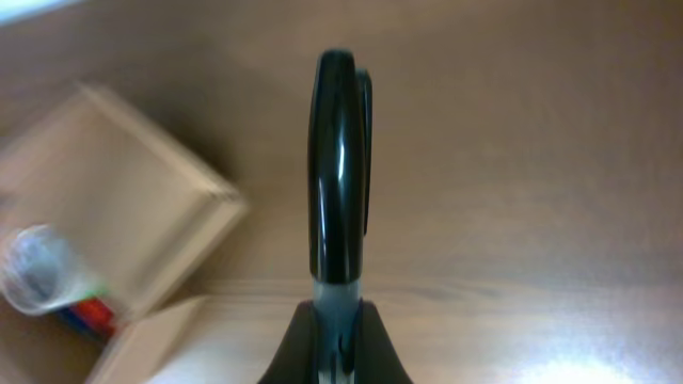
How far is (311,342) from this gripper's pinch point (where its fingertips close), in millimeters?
26

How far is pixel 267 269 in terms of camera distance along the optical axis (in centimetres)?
38.5

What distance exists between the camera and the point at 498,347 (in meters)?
0.33

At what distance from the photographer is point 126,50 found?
1.450ft

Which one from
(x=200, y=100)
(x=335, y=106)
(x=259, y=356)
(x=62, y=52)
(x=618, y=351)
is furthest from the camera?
(x=62, y=52)

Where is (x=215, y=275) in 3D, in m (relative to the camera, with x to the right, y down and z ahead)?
(-0.143, 0.098, 0.400)

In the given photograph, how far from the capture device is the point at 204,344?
40.1 centimetres

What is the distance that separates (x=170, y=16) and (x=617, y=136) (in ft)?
1.66

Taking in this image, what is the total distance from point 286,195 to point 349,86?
1.025 feet

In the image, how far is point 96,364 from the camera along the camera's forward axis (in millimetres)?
398

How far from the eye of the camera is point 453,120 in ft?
1.13

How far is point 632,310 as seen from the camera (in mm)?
302

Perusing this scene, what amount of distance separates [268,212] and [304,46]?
7.46 inches

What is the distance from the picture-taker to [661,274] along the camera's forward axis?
0.30m

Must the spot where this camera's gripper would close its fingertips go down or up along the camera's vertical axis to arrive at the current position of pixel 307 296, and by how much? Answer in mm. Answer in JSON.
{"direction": "down", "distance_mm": 78}

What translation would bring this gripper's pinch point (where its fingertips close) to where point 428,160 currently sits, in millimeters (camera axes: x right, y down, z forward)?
(91, -65, 253)

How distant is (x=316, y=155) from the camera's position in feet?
0.26

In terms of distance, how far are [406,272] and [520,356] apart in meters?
0.13

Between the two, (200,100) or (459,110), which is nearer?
(459,110)

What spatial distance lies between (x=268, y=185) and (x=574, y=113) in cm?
31.2

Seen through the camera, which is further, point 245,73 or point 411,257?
point 245,73

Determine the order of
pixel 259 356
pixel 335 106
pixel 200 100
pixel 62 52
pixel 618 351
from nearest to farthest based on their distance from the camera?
pixel 335 106
pixel 618 351
pixel 259 356
pixel 200 100
pixel 62 52

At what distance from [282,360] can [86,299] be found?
0.46 meters

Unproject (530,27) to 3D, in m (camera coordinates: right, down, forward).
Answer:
(0.185, -0.157, 0.329)

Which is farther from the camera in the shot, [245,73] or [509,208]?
[245,73]

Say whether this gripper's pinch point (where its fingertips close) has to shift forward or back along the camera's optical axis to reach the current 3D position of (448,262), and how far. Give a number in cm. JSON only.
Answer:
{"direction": "forward", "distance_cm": 24.5}

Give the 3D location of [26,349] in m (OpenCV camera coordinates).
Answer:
(-0.333, 0.169, 0.367)
